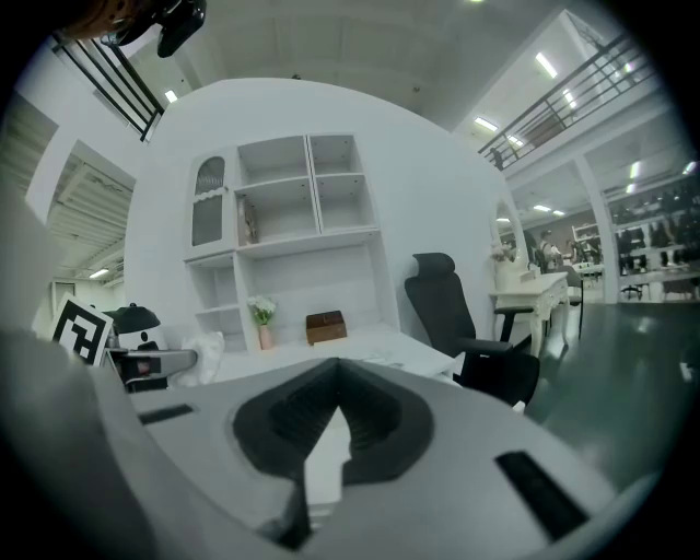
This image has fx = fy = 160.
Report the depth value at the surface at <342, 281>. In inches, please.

~37.5 in

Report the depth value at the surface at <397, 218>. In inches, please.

~40.0 in

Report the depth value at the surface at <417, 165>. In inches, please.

~42.6 in

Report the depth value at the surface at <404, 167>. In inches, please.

~41.6 in

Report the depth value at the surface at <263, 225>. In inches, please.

~34.8 in

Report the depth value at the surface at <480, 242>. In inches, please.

~45.9 in

